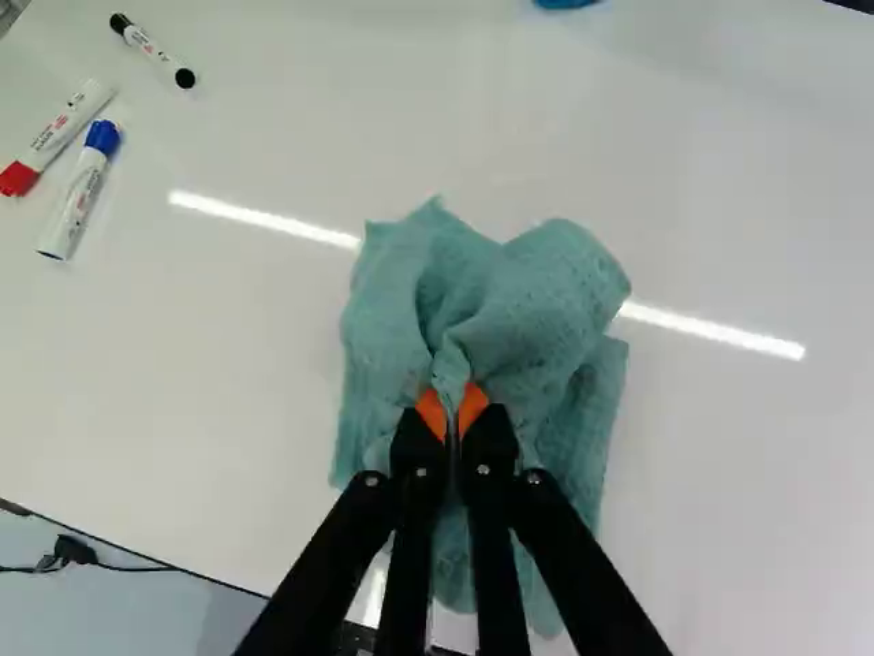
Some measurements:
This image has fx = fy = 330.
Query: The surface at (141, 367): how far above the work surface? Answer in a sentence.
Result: Its height is 0 millimeters.
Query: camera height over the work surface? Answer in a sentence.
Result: The camera is at 220 millimeters.
